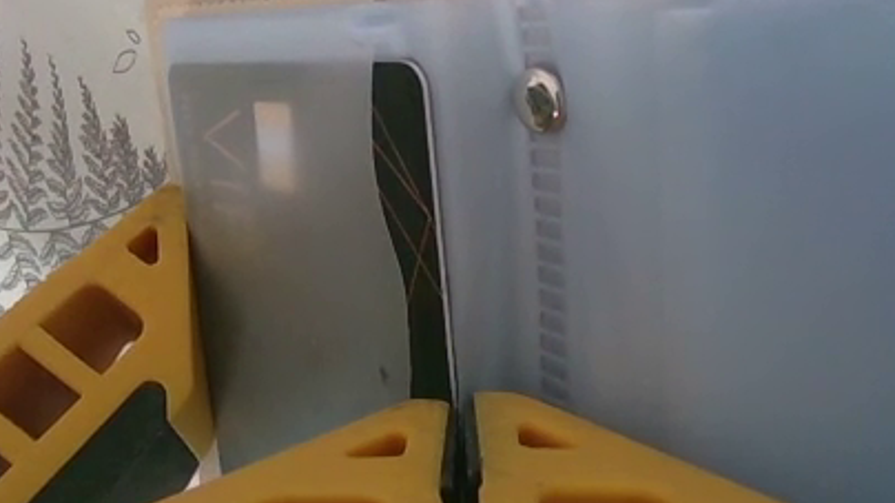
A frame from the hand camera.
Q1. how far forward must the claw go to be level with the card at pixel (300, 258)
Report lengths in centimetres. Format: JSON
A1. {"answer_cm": 3.2}

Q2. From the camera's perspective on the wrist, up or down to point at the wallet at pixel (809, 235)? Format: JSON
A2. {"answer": "up"}

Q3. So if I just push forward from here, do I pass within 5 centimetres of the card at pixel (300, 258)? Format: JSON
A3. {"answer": true}

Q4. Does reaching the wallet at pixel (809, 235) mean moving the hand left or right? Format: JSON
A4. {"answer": "right"}

